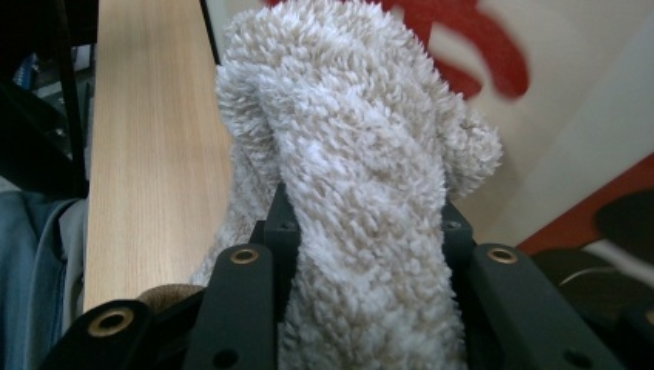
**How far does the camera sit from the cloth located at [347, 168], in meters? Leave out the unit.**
0.076

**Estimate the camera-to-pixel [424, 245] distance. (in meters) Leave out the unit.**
0.071

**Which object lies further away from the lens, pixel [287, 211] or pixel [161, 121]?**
pixel [161, 121]

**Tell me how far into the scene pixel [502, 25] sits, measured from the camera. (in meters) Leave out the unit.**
0.076

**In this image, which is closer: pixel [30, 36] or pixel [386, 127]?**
pixel [386, 127]

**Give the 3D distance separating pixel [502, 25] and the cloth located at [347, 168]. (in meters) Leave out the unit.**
0.048

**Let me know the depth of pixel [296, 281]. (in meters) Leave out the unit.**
0.074

